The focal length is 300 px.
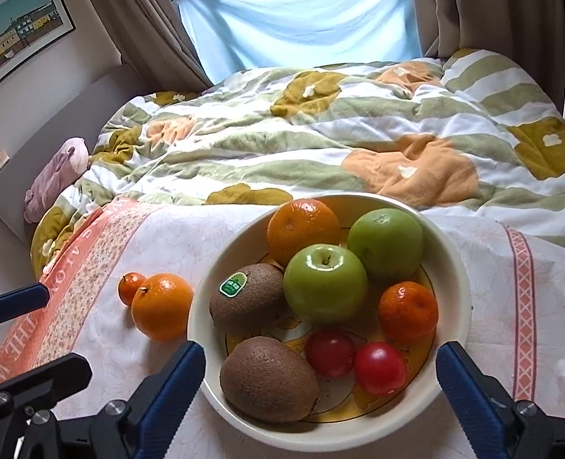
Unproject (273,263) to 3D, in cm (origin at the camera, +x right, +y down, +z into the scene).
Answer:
(-0.8, 2.9, 25.7)

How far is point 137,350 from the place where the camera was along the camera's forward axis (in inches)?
10.02

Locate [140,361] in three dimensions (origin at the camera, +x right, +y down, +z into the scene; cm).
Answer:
(-14.1, 12.1, 24.4)

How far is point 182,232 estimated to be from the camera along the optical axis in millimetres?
350

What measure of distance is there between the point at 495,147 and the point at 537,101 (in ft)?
0.996

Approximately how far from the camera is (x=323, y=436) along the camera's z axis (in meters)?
0.135

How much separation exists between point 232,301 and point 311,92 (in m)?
0.803

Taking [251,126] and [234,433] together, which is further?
[251,126]

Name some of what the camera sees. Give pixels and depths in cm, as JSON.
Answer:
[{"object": "bowl", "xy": [456, 281], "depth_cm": 16.3}]

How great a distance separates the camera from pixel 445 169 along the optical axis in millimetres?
495

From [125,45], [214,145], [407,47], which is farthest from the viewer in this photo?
[125,45]

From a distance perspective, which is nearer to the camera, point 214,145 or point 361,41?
point 214,145

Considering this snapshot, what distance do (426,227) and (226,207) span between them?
0.252m

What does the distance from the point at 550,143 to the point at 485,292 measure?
0.556 metres

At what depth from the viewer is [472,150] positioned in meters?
0.498

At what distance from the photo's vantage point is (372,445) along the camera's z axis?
14.2 cm

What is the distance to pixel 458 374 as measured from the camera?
0.258 ft

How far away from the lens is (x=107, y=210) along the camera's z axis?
50.7 centimetres
